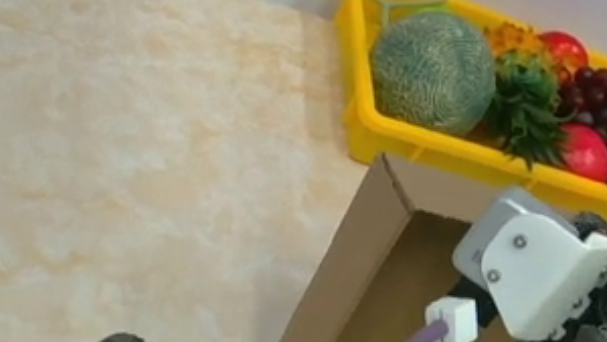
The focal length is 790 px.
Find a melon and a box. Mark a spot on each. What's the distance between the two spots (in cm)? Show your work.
Melon: pixel (434, 63), depth: about 67.5 cm
Box: pixel (375, 134), depth: about 68.7 cm
Difference in the image plane: about 7.7 cm
Depth difference = 68.7 - 67.5 = 1.2 cm
Straight-line distance = sqrt(difference in the image plane^2 + depth difference^2) = sqrt(7.7^2 + 1.2^2) = 7.8 cm
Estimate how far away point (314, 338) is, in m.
0.436
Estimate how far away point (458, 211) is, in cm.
37.9
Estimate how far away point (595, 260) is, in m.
0.342
